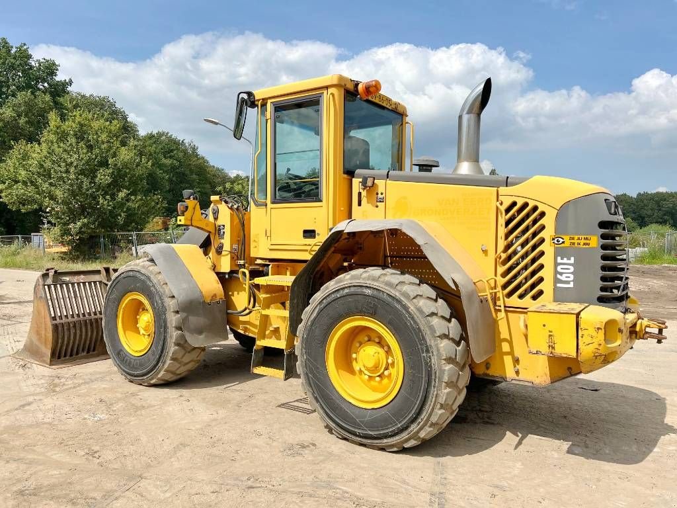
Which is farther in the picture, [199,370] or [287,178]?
[199,370]

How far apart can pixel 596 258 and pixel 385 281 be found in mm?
1513

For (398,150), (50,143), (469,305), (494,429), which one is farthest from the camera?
(50,143)

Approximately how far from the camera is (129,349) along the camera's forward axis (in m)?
5.71

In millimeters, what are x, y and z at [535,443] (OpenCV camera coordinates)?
(1562, 1504, 4082)

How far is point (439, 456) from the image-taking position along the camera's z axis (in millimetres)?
3779

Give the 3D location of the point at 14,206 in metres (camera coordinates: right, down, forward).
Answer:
(-16.17, -2.36, 25.62)

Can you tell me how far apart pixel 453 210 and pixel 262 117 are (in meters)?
2.26

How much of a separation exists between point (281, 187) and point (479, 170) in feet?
6.22

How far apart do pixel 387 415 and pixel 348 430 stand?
0.37 meters

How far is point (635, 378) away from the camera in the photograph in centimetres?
612

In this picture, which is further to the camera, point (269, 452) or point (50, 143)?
point (50, 143)

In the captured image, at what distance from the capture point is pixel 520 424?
450 centimetres

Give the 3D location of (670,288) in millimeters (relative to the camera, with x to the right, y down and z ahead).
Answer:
(10201, 1068, 15812)

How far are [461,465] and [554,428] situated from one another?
1282 mm

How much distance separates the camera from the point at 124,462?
363 centimetres

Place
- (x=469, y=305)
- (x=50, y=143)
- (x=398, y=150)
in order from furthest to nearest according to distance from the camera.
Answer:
(x=50, y=143) > (x=398, y=150) > (x=469, y=305)

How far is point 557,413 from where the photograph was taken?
481 centimetres

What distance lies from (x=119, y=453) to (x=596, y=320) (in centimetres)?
346

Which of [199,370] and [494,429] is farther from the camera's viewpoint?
[199,370]

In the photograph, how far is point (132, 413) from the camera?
4668 mm

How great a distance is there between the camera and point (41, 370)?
6.03 m

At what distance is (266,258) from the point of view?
5.35 metres
